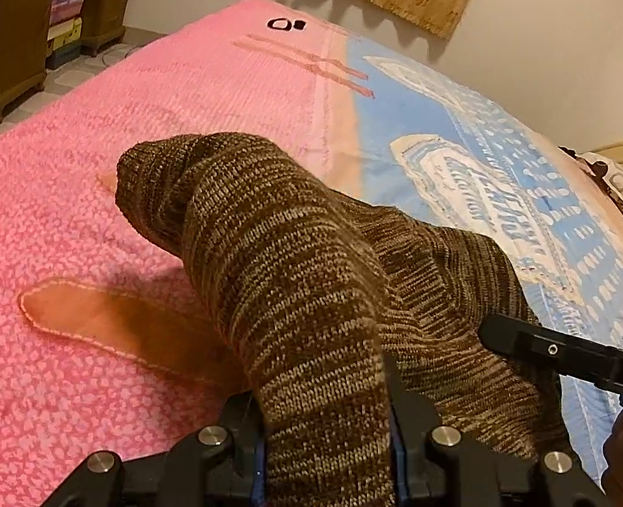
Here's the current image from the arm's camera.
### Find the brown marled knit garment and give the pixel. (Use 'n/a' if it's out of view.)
(298, 273)

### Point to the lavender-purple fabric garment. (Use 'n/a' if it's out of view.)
n/a

